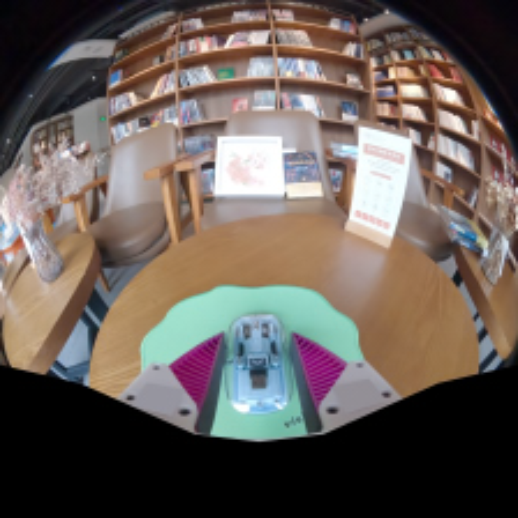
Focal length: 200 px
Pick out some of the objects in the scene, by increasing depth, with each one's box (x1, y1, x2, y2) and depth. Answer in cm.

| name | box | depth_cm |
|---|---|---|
| green placemat | [141, 284, 363, 439] | 23.6 |
| white sign stand | [345, 127, 412, 247] | 27.8 |
| brown leather chair | [354, 120, 453, 261] | 63.5 |
| brown leather chair | [69, 125, 178, 268] | 67.4 |
| book | [284, 153, 324, 199] | 79.9 |
| brown leather chair | [201, 111, 347, 229] | 81.1 |
| white framed picture | [215, 136, 284, 197] | 82.0 |
| book | [252, 90, 275, 111] | 133.2 |
| book | [342, 102, 358, 123] | 137.5 |
| book | [231, 97, 247, 113] | 152.9 |
| book | [328, 169, 342, 194] | 174.6 |

